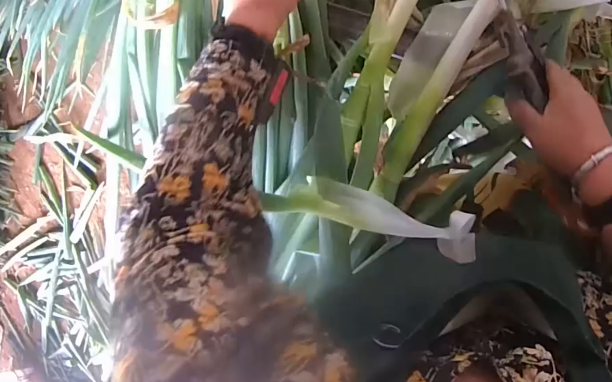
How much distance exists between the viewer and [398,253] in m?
0.39

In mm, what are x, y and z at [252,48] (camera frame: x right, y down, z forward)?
(-48, -123, 351)

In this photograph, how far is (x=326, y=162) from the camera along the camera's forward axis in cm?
43.9

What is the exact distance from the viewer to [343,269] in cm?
39.3

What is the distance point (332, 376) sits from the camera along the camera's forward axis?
0.22 meters

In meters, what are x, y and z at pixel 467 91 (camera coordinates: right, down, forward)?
(0.187, -0.111, 0.452)

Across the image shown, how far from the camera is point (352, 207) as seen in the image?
401 mm

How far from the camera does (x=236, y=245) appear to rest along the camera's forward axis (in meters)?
0.32

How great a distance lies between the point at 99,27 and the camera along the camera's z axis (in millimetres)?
600

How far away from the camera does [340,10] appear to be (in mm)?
495

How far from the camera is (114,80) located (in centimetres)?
59.4
